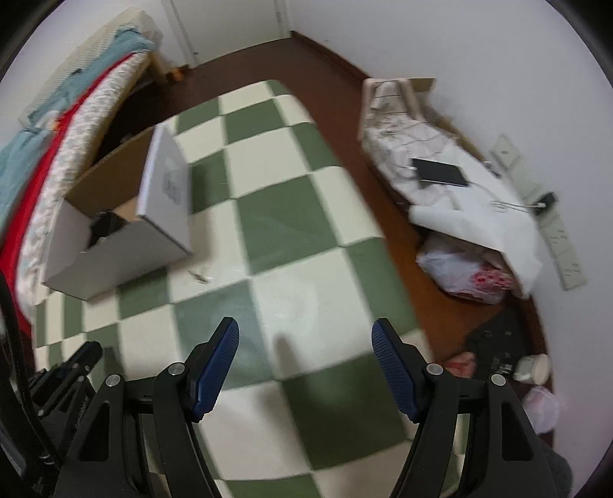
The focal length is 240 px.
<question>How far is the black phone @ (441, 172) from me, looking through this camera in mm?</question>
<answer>480</answer>
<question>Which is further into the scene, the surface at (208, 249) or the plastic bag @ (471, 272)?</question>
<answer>plastic bag @ (471, 272)</answer>
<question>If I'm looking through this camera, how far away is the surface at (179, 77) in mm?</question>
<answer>1321</answer>
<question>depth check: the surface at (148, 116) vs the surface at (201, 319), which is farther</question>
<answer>surface at (148, 116)</answer>
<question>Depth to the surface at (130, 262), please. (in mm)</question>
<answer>166</answer>
